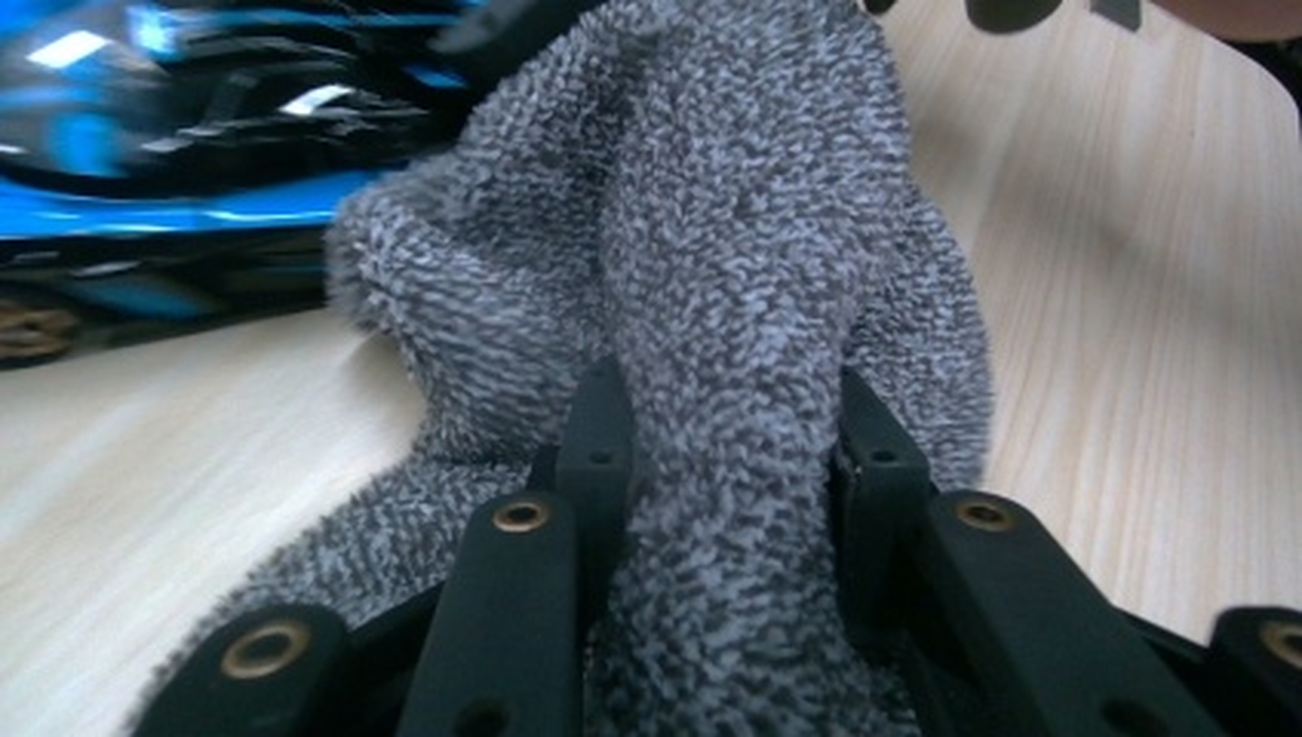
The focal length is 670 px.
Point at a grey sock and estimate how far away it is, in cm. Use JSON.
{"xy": [723, 277], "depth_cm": 7.6}
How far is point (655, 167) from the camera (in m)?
0.086
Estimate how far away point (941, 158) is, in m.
0.198
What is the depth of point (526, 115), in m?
0.091
